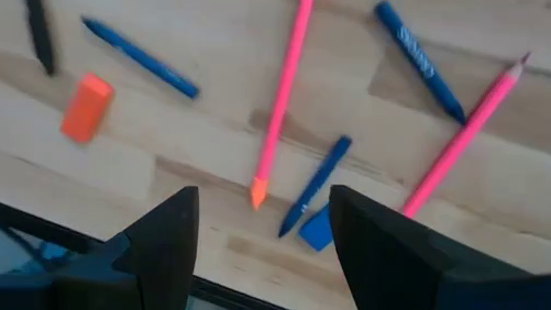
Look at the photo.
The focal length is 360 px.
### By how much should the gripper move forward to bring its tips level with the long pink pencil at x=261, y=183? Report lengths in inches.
About 4.9 in.

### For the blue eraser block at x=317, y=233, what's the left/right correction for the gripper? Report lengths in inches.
1.8 in to the right.

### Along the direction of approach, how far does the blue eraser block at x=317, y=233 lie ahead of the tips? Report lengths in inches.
About 4.5 in.

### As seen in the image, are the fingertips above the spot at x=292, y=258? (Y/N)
Y.

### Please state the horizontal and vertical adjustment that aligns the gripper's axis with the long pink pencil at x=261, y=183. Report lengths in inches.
0.3 in to the right, 2.3 in down.

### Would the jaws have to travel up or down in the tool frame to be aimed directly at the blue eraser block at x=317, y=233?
Down.

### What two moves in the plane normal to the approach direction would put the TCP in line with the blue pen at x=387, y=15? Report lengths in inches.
2.9 in to the right, 2.0 in up.

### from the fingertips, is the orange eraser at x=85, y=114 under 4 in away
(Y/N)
N.

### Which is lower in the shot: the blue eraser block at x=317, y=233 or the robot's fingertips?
The blue eraser block at x=317, y=233.

